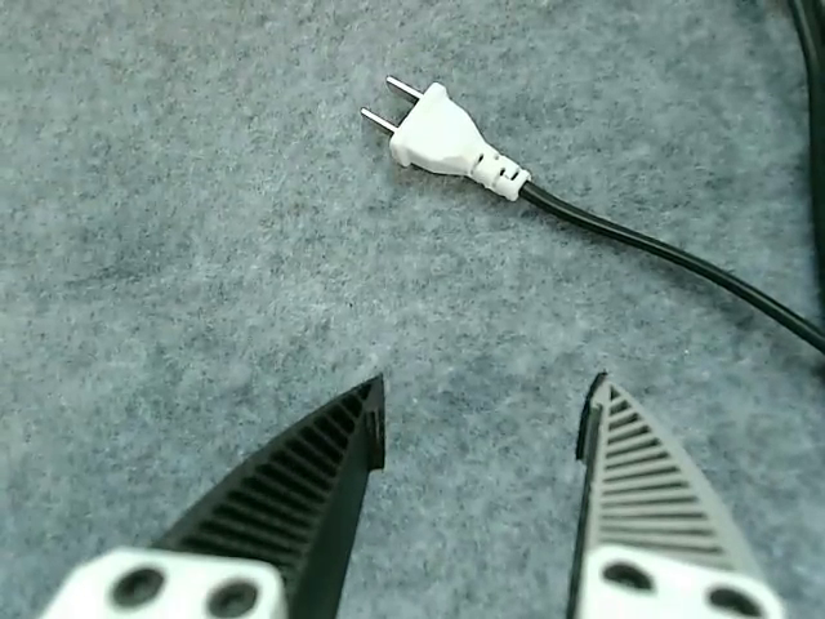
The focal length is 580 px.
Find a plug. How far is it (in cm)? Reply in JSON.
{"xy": [440, 141], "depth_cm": 16.3}
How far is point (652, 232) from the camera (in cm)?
15.6
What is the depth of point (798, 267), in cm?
14.6
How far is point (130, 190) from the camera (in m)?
0.194
